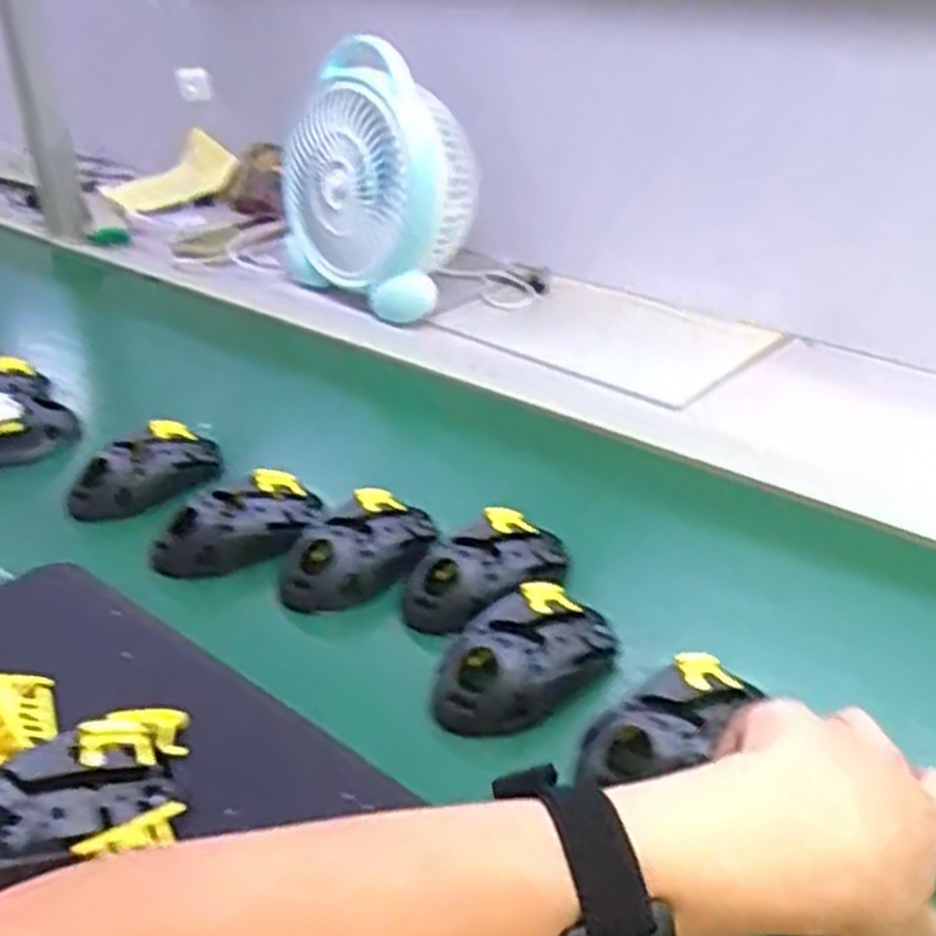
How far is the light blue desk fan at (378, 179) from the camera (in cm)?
99.5
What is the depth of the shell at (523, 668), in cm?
53.5
